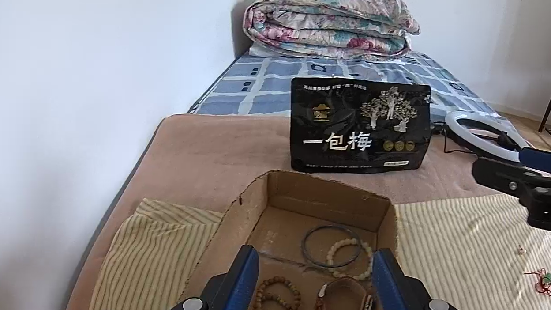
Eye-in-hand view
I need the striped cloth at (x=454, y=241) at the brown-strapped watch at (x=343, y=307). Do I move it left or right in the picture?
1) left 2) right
1
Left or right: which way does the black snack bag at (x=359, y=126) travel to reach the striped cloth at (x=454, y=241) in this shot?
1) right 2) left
1
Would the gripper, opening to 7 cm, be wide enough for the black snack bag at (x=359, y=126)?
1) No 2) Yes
1
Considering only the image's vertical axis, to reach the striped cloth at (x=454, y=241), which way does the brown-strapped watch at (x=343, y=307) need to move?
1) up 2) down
1
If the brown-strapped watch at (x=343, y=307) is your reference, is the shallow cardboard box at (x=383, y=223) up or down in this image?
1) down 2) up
2
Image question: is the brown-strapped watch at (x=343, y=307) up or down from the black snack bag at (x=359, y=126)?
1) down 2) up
1
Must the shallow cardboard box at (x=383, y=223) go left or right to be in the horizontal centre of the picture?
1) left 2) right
1
